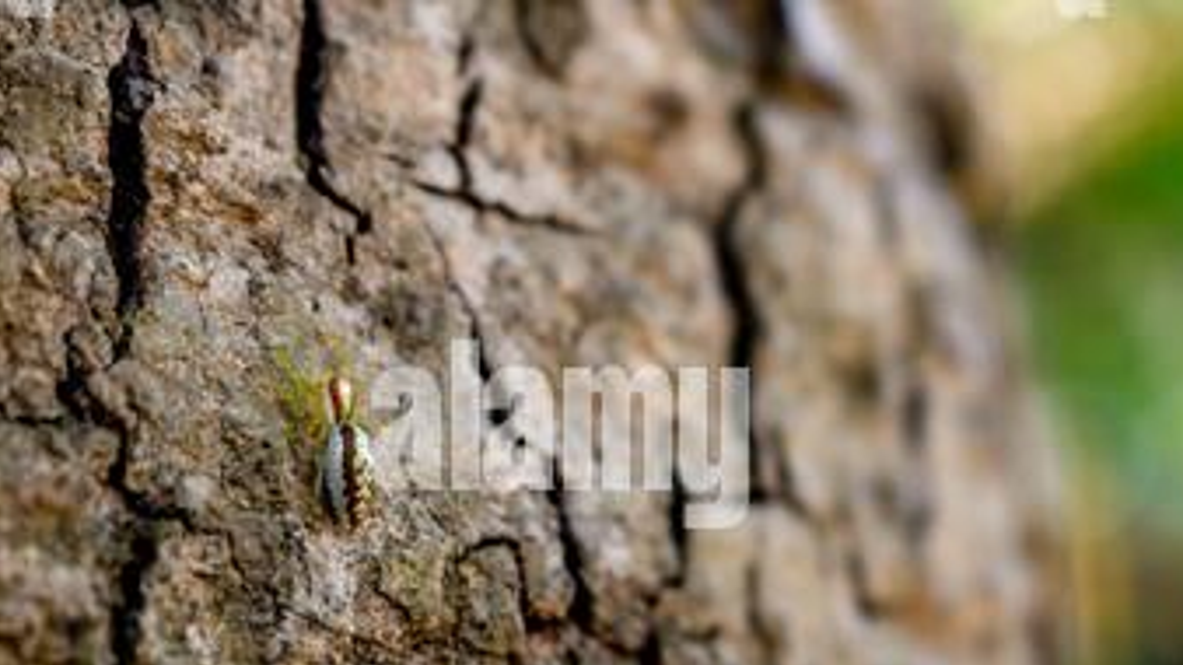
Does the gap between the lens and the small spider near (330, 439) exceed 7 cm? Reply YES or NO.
YES
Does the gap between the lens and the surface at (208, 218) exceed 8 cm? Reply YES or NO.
YES
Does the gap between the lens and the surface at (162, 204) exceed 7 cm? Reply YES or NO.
YES
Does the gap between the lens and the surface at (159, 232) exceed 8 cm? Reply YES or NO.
YES
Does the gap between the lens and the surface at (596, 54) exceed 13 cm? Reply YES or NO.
YES
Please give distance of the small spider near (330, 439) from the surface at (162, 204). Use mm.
18
